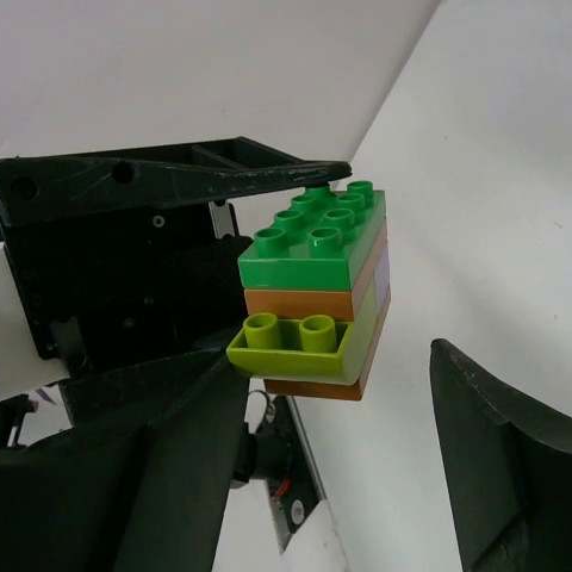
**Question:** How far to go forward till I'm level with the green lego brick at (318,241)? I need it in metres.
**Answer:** 0.007 meters.

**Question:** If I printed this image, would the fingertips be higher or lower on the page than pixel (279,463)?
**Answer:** Higher.

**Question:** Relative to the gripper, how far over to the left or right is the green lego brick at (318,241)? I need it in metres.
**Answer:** 0.005 meters left.

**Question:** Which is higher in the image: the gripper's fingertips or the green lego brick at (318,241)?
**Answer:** The green lego brick at (318,241).

